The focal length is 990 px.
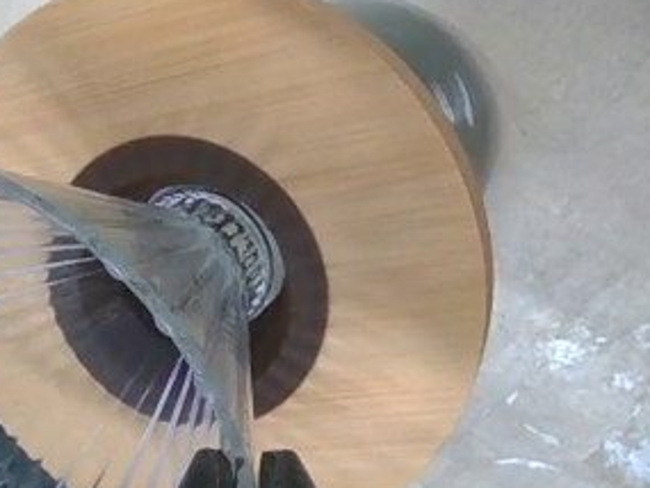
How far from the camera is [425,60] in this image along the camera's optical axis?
316 millimetres

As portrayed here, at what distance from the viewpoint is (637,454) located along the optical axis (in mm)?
331

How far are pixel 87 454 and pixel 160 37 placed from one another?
8.0 cm

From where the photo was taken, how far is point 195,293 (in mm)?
161

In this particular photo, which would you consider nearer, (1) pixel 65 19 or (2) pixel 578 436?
(1) pixel 65 19

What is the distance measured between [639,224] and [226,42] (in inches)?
6.87

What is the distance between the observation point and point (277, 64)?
0.595ft

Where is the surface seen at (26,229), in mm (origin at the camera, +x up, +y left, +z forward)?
(2, 50, 165)

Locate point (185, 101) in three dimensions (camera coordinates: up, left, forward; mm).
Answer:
(26, 26, 187)

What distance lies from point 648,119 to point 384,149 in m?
0.151

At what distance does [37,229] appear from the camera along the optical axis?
0.543 feet

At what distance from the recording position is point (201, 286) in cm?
16.6

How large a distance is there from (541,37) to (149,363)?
0.173 meters

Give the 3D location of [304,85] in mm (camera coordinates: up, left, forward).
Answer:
(28, 4, 181)

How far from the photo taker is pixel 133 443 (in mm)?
188

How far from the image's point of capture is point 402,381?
0.190 metres

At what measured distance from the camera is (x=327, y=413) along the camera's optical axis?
196 millimetres

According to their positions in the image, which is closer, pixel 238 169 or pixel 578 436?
pixel 238 169

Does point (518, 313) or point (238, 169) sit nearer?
point (238, 169)

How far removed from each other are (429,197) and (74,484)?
0.087 meters

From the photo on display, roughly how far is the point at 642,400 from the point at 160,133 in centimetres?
20.4
